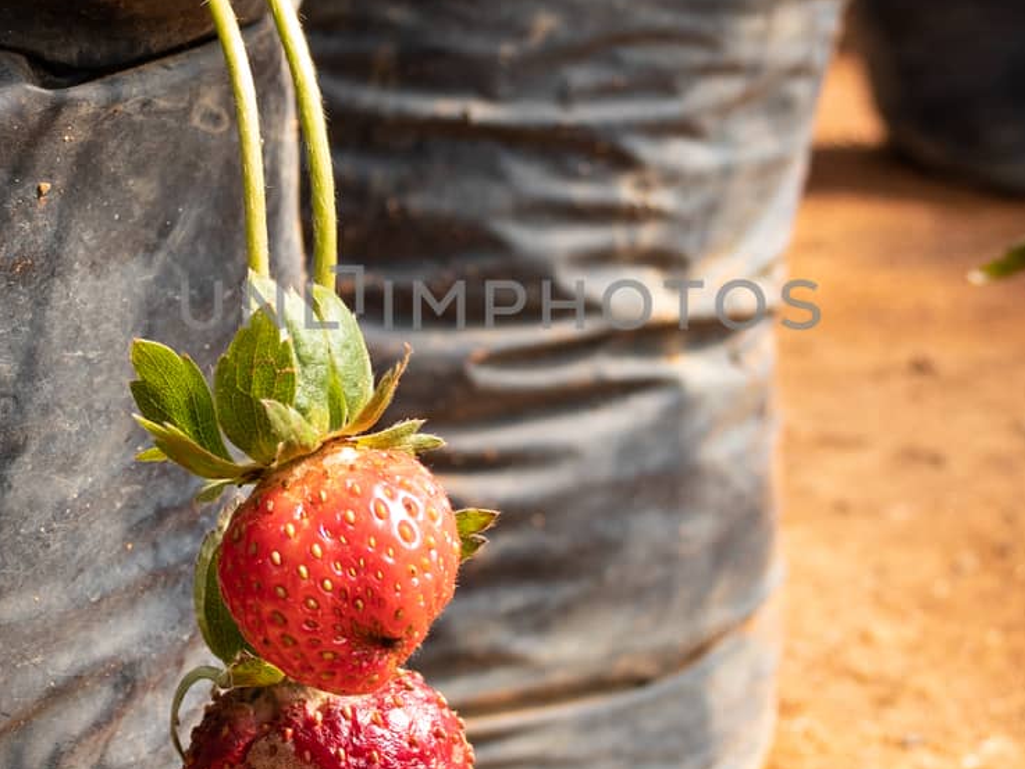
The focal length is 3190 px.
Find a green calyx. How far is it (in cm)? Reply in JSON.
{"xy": [269, 392], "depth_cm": 35.4}
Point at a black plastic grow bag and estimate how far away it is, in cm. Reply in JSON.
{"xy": [593, 170], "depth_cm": 57.6}
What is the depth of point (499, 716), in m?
0.596
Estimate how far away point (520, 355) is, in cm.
57.7
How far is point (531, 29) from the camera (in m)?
0.559
